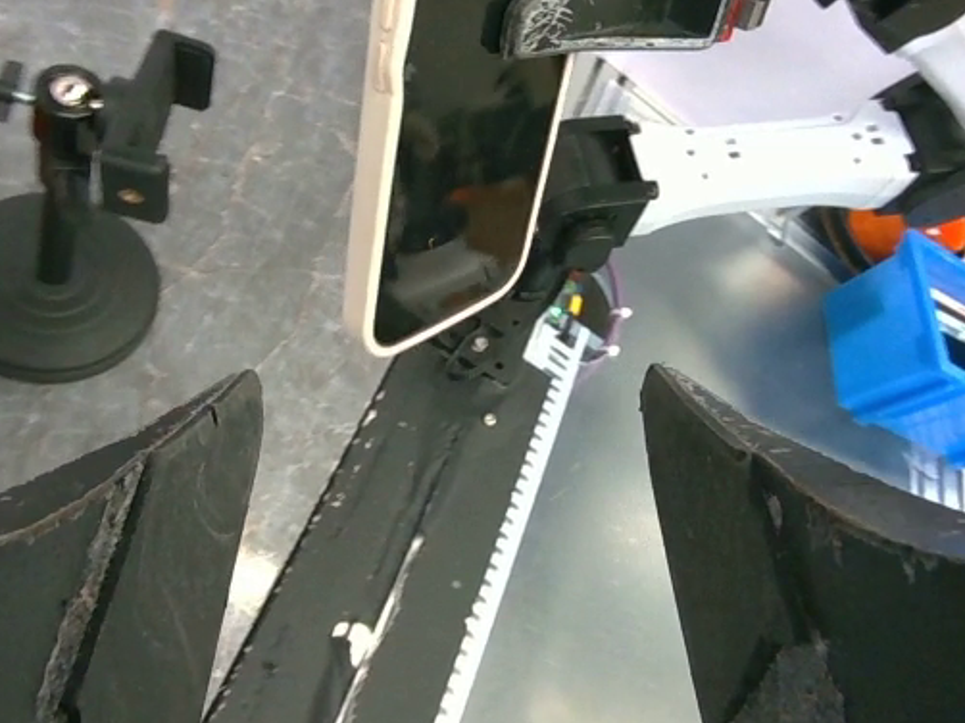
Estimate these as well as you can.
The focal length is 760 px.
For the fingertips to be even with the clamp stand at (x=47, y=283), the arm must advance 18.0 centimeters.
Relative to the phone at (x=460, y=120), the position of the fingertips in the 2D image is lower.
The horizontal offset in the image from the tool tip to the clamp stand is 22.0 centimeters left.
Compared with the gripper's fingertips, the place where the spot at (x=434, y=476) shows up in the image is lower.
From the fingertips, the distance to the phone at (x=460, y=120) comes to 7.7 centimeters.
